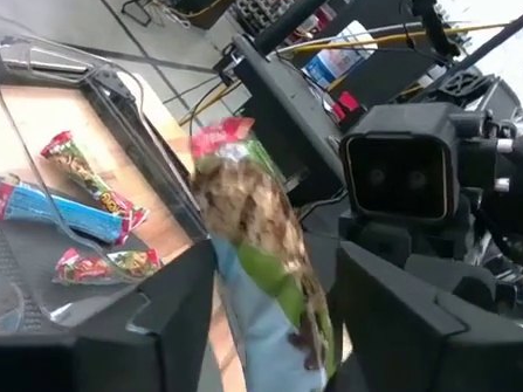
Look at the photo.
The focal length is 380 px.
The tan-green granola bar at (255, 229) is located 15 millimeters from the end effector's fingertips.
